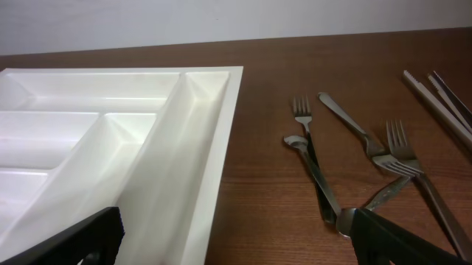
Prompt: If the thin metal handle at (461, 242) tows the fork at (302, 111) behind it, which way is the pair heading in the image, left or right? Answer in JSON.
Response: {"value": "right"}

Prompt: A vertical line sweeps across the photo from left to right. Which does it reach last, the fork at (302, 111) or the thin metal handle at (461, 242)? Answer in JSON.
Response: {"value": "the thin metal handle"}

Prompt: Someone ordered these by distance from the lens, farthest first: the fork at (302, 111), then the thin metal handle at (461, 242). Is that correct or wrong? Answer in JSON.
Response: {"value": "correct"}

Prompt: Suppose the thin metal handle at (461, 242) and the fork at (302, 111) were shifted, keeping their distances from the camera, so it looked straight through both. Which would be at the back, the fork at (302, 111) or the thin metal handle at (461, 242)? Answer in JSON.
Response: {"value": "the fork"}

